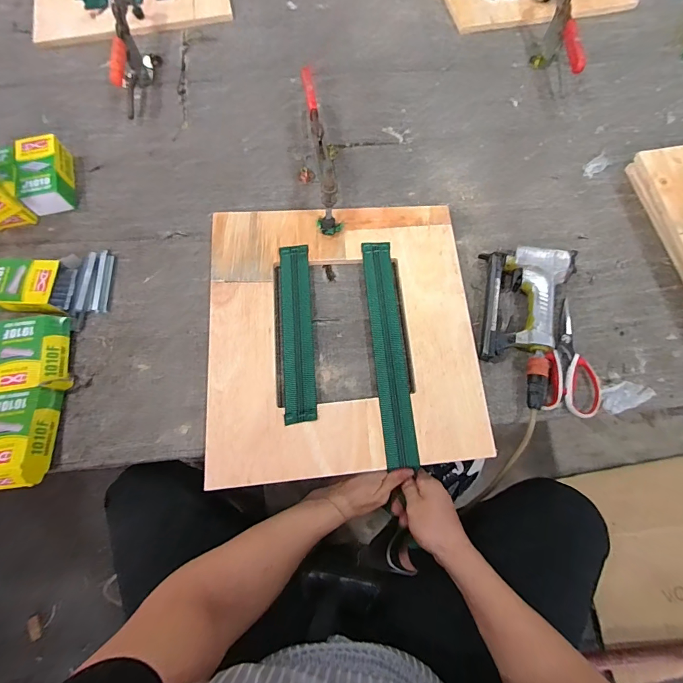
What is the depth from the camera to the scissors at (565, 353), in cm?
58.2
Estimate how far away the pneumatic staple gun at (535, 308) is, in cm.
57.9
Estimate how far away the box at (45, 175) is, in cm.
64.7
